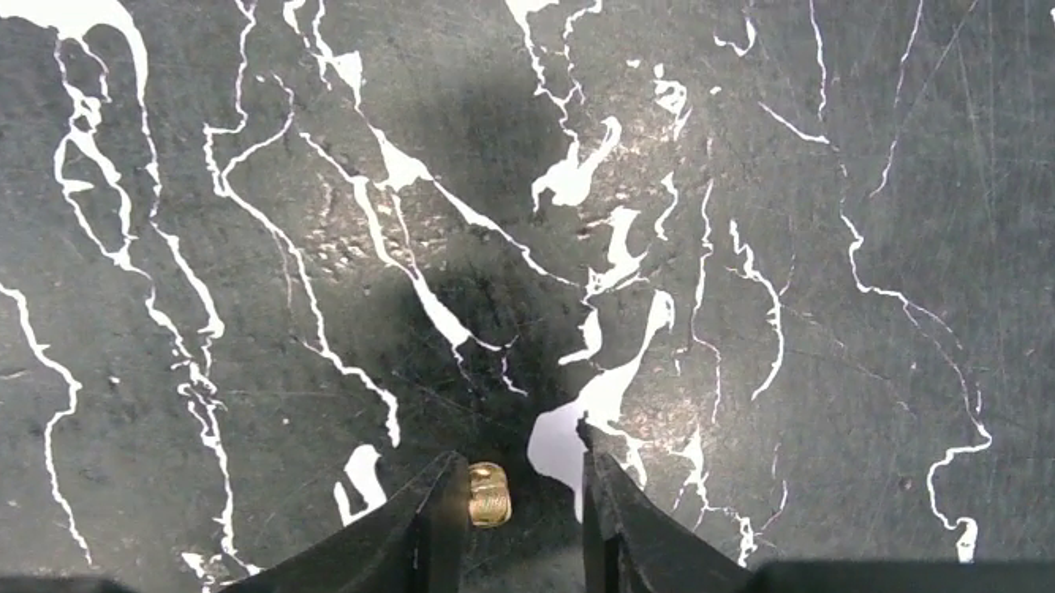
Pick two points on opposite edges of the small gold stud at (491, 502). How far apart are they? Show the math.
Physical size ~ 1.4 cm
Edges: (491, 464), (491, 527)
Size in the image = 527 - 464 = 63 px
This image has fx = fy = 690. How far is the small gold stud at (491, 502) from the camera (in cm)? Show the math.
Distance = focal length * physical size / size in the image = 690 * 1.4 / 63 = 15.3 cm
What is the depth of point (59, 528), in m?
0.153
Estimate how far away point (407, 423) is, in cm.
15.3
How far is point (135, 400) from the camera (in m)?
0.147
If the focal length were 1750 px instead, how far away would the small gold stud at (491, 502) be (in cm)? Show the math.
Distance = focal length * physical size / size in the image = 1750 * 1.4 / 63 = 38.9 cm
